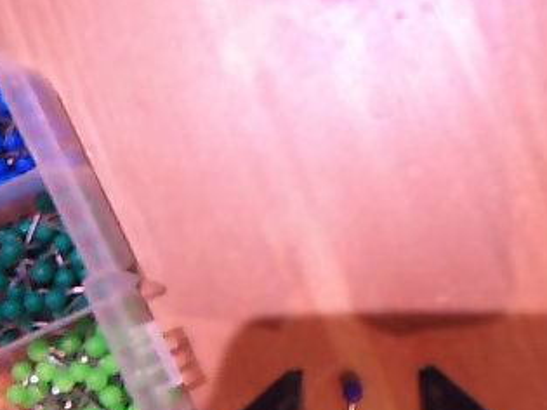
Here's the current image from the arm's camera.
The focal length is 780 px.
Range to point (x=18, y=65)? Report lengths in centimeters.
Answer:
approx. 15.4 centimetres
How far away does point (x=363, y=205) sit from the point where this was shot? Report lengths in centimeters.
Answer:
approx. 14.5 centimetres
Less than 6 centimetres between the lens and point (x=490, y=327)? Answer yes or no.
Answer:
no
